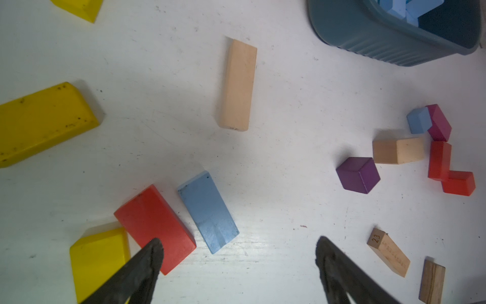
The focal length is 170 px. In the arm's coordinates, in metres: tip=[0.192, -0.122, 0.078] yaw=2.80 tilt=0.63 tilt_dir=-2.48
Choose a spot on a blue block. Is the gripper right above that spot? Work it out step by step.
Blue block: pixel (198, 192)
Going straight down, the gripper lands at: (217, 216)
Offset right in the image ≈ -0.017 m
Offset up in the image ≈ 0.020 m
Image right, in the arm's axes = (cos(yaw), sin(yaw)) = (cos(2.80), sin(2.80)) = (-0.942, 0.335)
Image up, in the arm's axes = (-sin(yaw), cos(yaw)) = (-0.335, -0.942)
Move = offset right × image right + offset up × image up = -0.017 × (-0.942, 0.335) + 0.020 × (-0.335, -0.942) = (0.009, -0.025) m
New position = tip + move = (0.192, -0.122) + (0.009, -0.025) = (0.201, -0.147) m
Distance to move = √(0.009² + (-0.025)²) = 0.027 m
Lined up (within 0.02 m)? 0.027 ≥ 0.02, so no
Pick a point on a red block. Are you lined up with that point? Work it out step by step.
Red block: pixel (149, 220)
Going straight down, the gripper lands at: (217, 216)
Offset right in the image ≈ -0.052 m
Offset up in the image ≈ 0.003 m
Image right, in the arm's axes = (cos(yaw), sin(yaw)) = (cos(2.80), sin(2.80)) = (-0.942, 0.335)
Image up, in the arm's axes = (-sin(yaw), cos(yaw)) = (-0.335, -0.942)
Move = offset right × image right + offset up × image up = -0.052 × (-0.942, 0.335) + 0.003 × (-0.335, -0.942) = (0.048, -0.020) m
New position = tip + move = (0.192, -0.122) + (0.048, -0.020) = (0.240, -0.142) m
Distance to move = √(0.048² + (-0.020)²) = 0.052 m
Lined up (within 0.02 m)? 0.052 ≥ 0.02, so no
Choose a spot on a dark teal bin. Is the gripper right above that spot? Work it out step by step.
Dark teal bin: pixel (353, 24)
Going straight down, the gripper lands at: (217, 216)
Offset right in the image ≈ 0.131 m
Offset up in the image ≈ 0.170 m
Image right, in the arm's axes = (cos(yaw), sin(yaw)) = (cos(2.80), sin(2.80)) = (-0.942, 0.335)
Image up, in the arm's axes = (-sin(yaw), cos(yaw)) = (-0.335, -0.942)
Move = offset right × image right + offset up × image up = 0.131 × (-0.942, 0.335) + 0.170 × (-0.335, -0.942) = (-0.180, -0.116) m
New position = tip + move = (0.192, -0.122) + (-0.180, -0.116) = (0.012, -0.238) m
Distance to move = √((-0.180)² + (-0.116)²) = 0.214 m
Lined up (within 0.02 m)? 0.214 ≥ 0.02, so no
